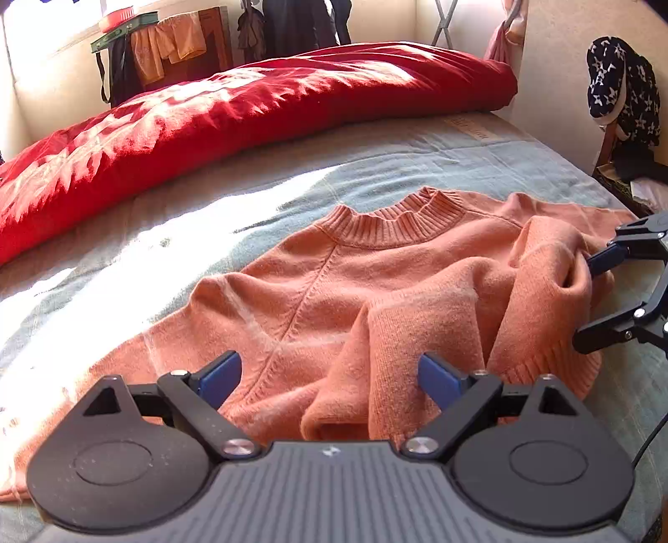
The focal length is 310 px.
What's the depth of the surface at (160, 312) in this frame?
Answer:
30.1 centimetres.
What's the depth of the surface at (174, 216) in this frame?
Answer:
41.5 centimetres.
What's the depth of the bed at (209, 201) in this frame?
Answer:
43.2 centimetres.
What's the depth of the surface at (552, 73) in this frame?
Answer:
106.7 centimetres.
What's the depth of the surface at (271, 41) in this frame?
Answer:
124.5 centimetres.
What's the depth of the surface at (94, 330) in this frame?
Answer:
28.6 centimetres.
